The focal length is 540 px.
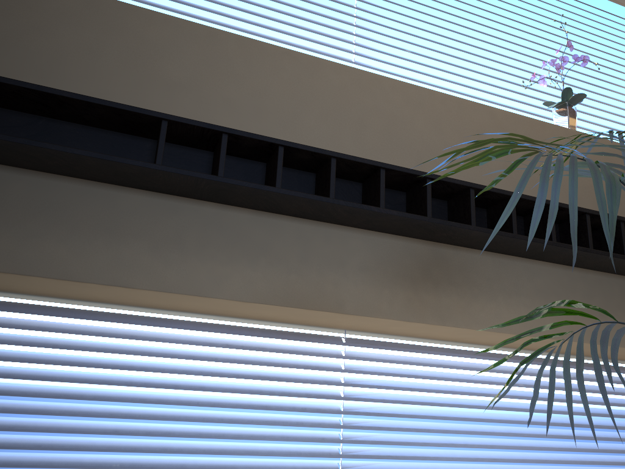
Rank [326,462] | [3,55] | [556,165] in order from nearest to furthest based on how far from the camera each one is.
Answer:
[556,165] < [3,55] < [326,462]

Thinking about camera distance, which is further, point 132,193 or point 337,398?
point 337,398

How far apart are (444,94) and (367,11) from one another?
800 mm

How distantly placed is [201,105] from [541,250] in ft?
5.23

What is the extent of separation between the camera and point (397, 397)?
2517 mm

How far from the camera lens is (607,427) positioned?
2883 mm

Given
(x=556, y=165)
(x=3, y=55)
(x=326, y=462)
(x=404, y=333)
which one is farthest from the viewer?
(x=404, y=333)

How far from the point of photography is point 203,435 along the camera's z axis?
216 centimetres

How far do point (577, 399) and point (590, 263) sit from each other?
2.61 feet

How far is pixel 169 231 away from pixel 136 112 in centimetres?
43

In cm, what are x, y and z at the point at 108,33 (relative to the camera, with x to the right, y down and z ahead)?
(-79, -83, 209)

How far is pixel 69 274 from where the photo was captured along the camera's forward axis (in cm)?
181

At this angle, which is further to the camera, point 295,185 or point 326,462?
point 326,462

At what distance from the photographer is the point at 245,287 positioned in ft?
6.63

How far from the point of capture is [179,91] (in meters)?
2.13

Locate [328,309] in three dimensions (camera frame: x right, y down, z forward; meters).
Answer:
(0.06, 0.24, 2.11)

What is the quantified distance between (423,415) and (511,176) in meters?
1.22

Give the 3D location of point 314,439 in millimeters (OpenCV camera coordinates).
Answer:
(9, 814, 2312)

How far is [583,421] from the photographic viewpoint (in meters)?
2.87

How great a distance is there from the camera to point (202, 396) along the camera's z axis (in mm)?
2227

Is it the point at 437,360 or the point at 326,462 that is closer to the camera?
the point at 326,462

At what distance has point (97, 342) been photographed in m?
2.13

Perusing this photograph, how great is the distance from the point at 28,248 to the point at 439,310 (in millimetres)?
1586
